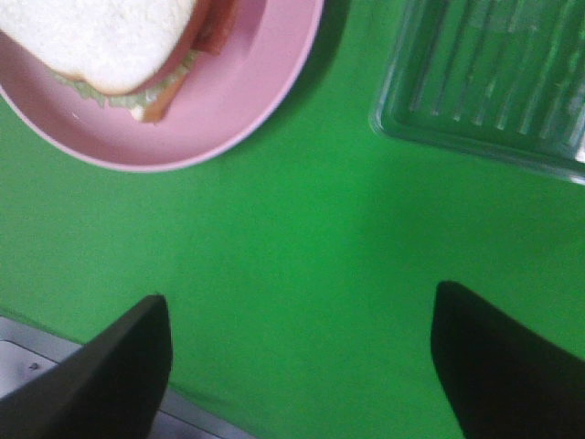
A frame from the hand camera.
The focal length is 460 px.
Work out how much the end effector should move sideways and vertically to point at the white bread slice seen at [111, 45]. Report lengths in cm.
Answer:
left: 9.0, up: 6.3
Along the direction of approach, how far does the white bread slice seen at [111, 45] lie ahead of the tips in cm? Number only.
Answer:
15.0
